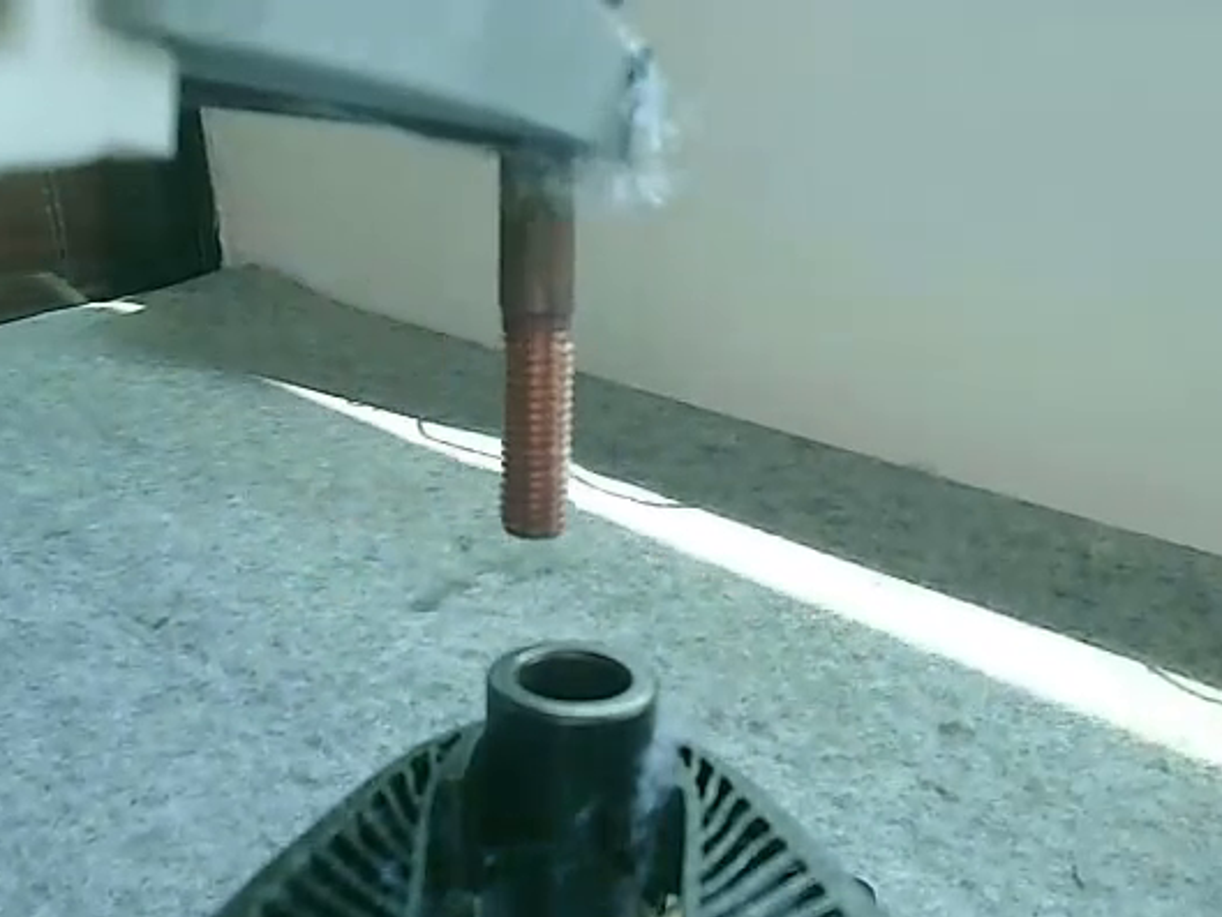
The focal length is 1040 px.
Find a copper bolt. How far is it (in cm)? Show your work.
Pixel: (534, 287)
Edges: (537, 158), (537, 537)
Size in the image = 537 − 158 = 379 px
Actual size ≈ 4.8 cm
Depth = focal length × actual size ÷ size in the image = 1040 × 4.8 ÷ 379 = 13.2 cm
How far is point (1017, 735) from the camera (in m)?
0.334
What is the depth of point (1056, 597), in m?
0.405
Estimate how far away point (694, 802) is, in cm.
10.9
